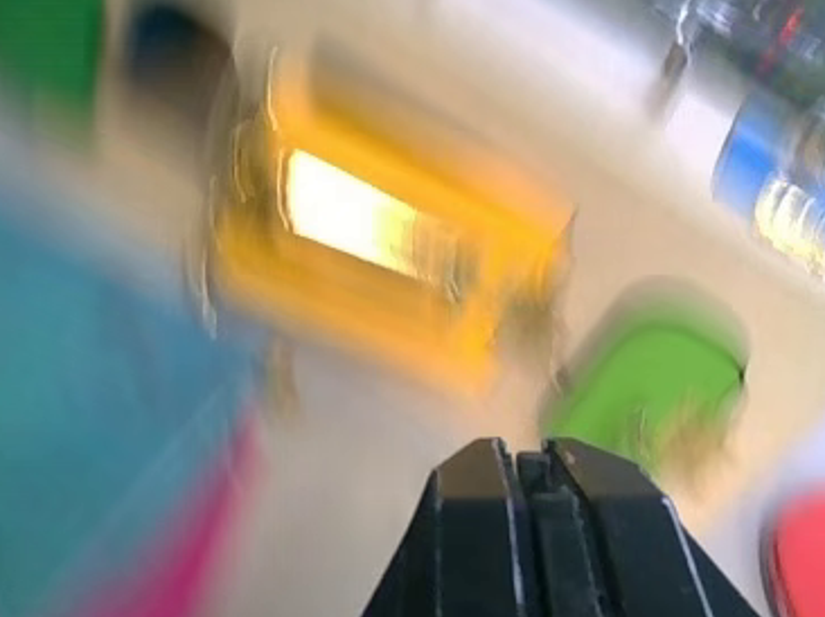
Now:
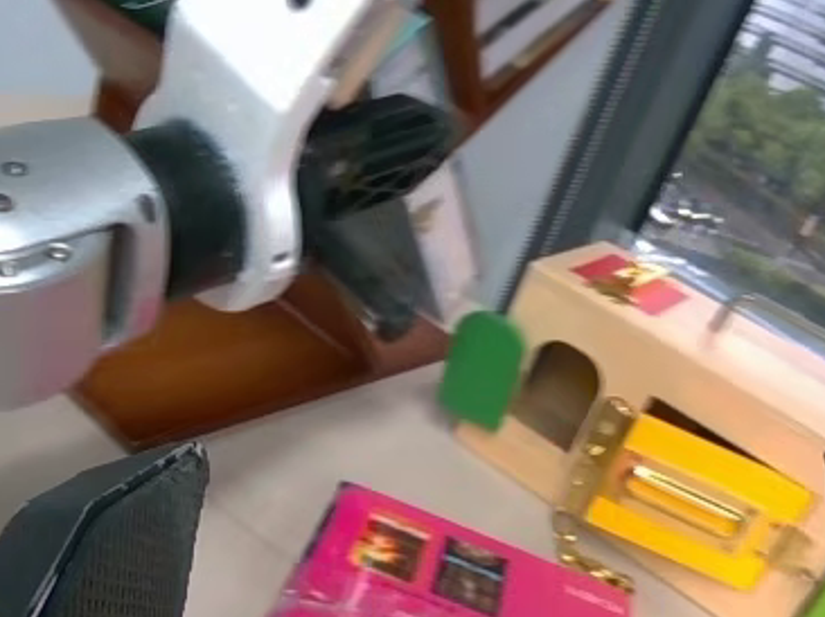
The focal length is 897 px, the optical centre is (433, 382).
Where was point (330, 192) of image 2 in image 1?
out of view
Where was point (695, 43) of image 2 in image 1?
out of view
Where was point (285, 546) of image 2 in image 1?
out of view
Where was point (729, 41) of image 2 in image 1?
out of view
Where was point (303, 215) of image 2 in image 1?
out of view
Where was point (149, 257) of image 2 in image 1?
out of view
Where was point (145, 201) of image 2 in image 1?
out of view
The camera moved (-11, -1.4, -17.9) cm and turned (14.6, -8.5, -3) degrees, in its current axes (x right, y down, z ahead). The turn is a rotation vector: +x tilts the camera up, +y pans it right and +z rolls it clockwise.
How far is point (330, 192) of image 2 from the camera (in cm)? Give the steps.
Same point in image 1: out of view, so can't triangulate
Estimated depth ≈ 25.0 cm
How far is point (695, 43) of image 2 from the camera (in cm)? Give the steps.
Same point in image 1: out of view, so can't triangulate
Estimated depth ≈ 81.0 cm
